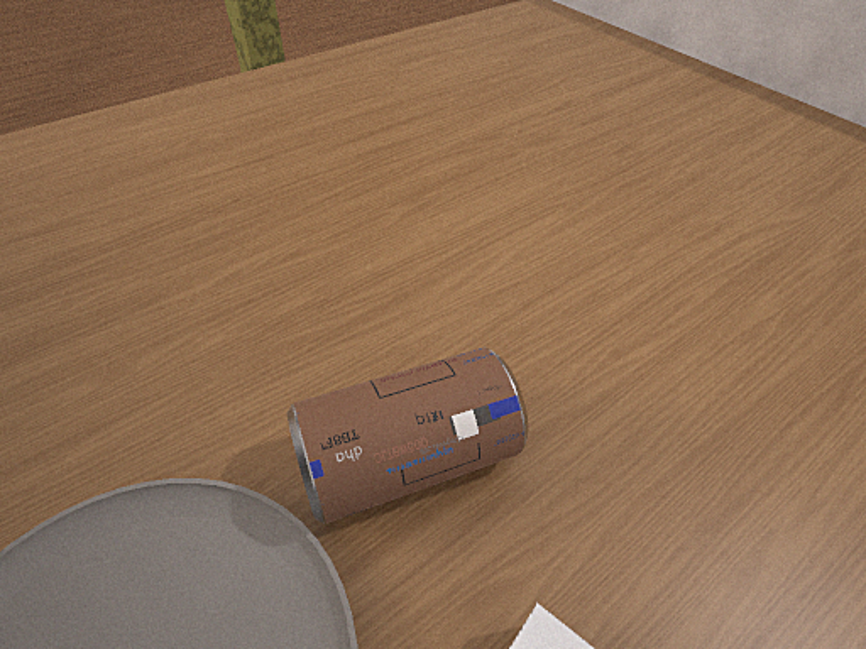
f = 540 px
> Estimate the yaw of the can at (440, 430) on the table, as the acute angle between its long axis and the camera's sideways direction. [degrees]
21
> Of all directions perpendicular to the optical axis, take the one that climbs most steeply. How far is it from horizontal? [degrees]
42
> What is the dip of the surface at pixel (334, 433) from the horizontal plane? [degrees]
12
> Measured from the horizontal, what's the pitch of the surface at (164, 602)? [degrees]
0
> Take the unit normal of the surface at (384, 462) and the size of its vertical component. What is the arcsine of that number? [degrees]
40
